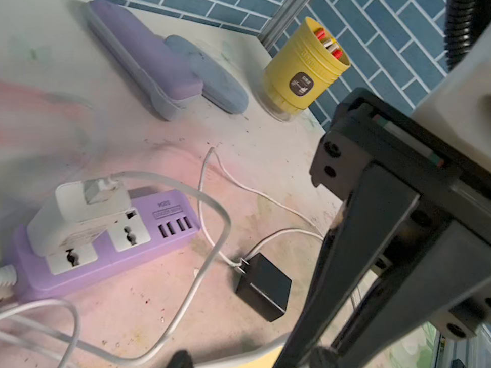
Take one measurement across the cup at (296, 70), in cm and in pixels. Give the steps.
True size ≈ 10.4 cm
Edges: (276, 53), (322, 91)
Size in pixels = √((322 - 276)² + (91 - 53)²) = 60 px
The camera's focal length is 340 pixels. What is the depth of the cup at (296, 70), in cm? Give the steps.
Distance = focal length · true size / size in pixels = 340 · 10.4 / 60 = 58.9 cm
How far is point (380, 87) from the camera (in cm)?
76.7
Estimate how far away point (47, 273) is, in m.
0.23
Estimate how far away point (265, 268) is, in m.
0.37
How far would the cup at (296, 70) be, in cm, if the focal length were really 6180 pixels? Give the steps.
Distance = focal length · true size / size in pixels = 6180 · 10.4 / 60 = 1071.2 cm
